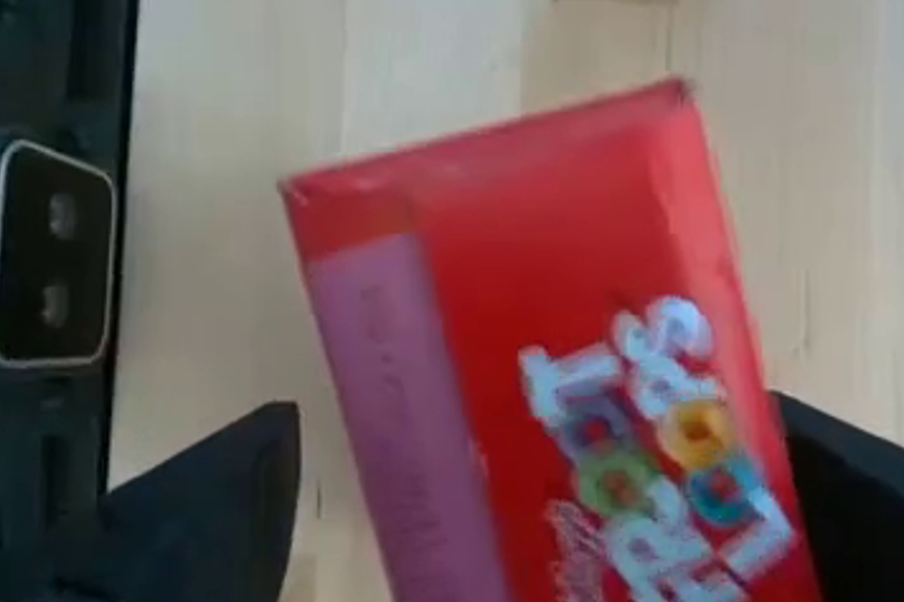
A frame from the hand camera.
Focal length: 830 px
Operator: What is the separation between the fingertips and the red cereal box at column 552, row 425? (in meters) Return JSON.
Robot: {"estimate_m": 0.034}
